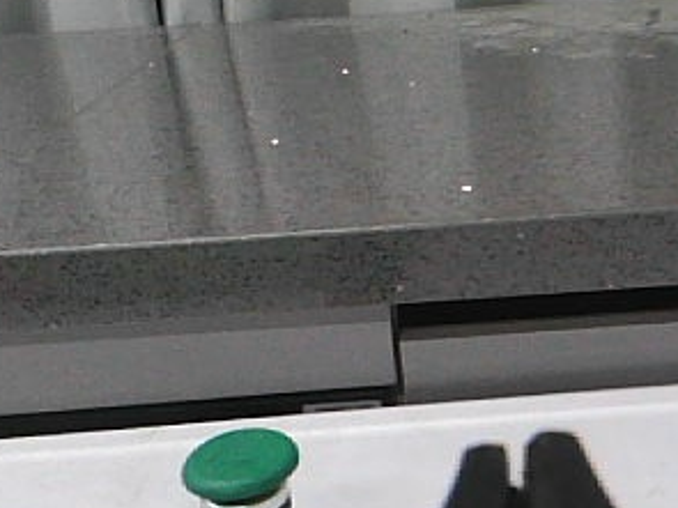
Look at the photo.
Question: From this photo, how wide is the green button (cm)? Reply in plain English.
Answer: The green button is approximately 3.8 cm in width.

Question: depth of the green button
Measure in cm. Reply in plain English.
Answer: The range from the camera to the green button is 37.9 cm.

